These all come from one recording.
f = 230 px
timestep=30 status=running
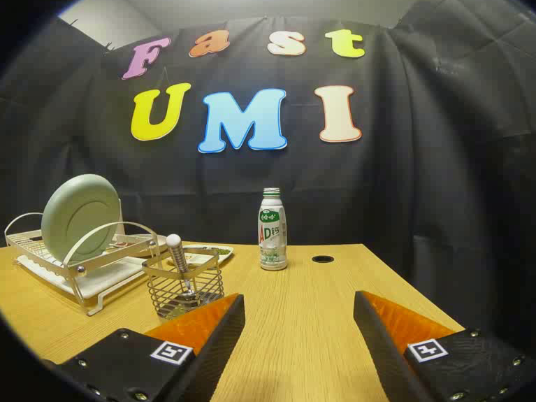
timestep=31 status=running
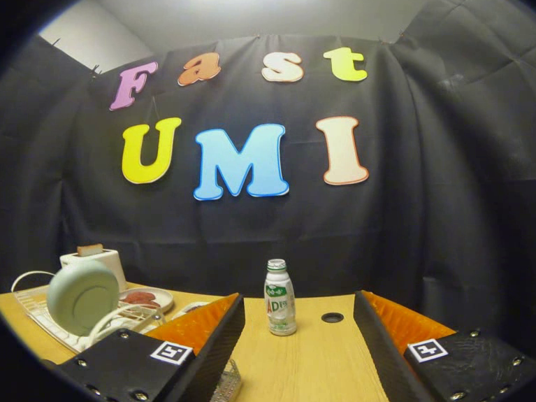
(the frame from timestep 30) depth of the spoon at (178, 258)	7.7 in
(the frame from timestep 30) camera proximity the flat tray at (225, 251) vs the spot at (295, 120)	the flat tray at (225, 251)
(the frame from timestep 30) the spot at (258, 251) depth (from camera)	25.9 in
